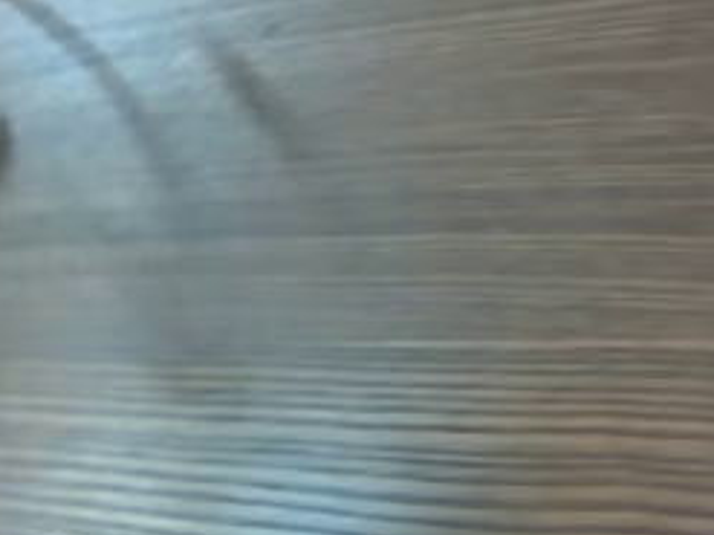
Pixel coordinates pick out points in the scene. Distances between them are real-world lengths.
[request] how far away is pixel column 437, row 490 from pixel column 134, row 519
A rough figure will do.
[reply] about 0.13m
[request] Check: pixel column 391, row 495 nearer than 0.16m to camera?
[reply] nope
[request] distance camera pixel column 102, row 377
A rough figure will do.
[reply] about 0.36m
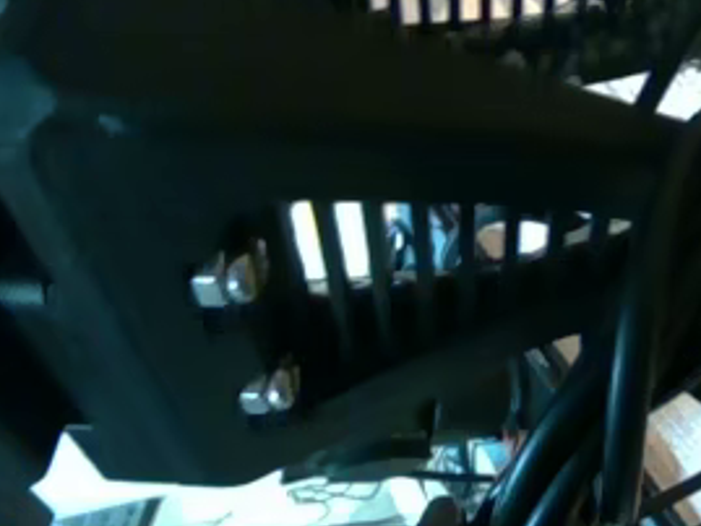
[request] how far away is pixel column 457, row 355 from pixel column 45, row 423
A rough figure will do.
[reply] about 0.04m
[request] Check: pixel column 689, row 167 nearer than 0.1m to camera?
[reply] yep
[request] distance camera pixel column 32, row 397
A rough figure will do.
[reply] about 0.09m
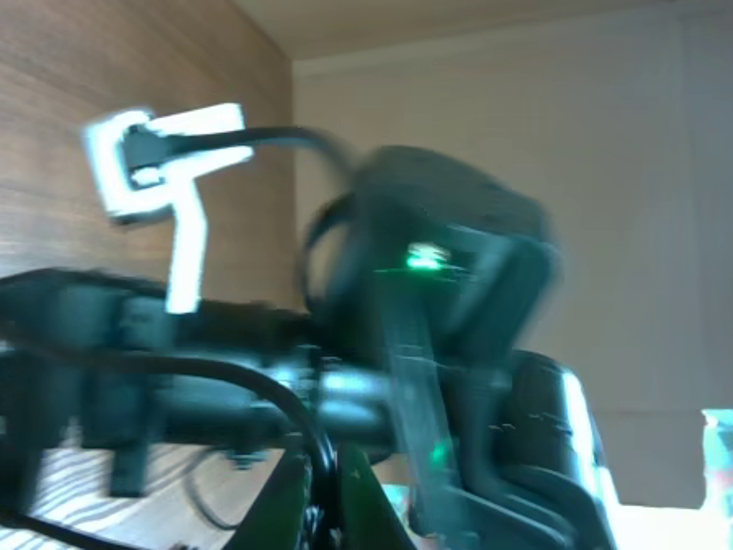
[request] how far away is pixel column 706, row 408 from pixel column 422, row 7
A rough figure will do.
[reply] about 0.75m
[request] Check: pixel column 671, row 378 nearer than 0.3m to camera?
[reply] nope
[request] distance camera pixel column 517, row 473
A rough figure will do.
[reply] about 0.19m
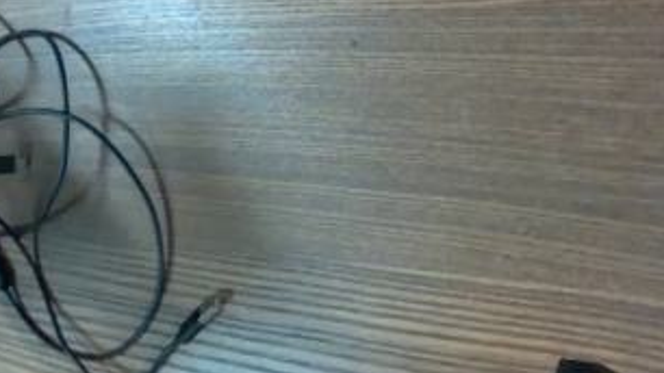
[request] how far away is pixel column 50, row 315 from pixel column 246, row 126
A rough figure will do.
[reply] about 0.19m
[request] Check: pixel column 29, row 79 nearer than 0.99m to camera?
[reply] yep
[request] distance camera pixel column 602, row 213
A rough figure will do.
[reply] about 0.30m
